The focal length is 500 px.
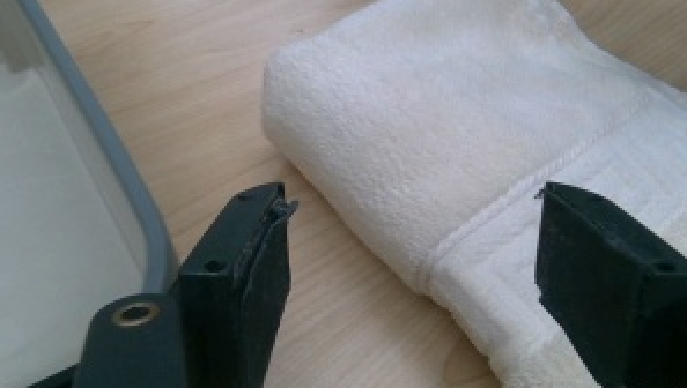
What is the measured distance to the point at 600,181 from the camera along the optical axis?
0.612 ft

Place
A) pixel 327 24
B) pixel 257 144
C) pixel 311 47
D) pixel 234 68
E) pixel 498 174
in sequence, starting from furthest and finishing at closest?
pixel 327 24 → pixel 234 68 → pixel 257 144 → pixel 311 47 → pixel 498 174

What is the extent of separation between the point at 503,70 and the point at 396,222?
9.7 centimetres

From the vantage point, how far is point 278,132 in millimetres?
217

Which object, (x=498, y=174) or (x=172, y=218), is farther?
(x=172, y=218)

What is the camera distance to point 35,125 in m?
0.253

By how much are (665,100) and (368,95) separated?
0.443 ft

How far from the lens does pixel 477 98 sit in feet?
0.663

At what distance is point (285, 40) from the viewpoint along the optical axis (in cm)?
31.0

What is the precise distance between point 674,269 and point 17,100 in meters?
0.298

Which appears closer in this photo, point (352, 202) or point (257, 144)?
point (352, 202)

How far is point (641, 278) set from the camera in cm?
6.8

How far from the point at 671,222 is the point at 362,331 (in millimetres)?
121

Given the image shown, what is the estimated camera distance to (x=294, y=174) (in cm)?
24.1

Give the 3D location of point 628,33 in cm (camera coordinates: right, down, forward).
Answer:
(19.0, -10.8, 32.6)

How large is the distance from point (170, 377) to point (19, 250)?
0.191 meters

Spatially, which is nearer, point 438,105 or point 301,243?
point 438,105

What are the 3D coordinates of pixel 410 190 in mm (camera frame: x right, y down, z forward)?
(24, -1, 176)

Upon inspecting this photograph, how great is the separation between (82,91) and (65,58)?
0.018m

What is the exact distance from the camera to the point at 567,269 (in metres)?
0.089

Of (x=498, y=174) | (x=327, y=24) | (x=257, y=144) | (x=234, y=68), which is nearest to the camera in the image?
(x=498, y=174)

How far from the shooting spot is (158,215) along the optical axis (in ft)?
0.374

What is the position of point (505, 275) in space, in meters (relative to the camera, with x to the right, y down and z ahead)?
(0.053, 0.027, 0.162)
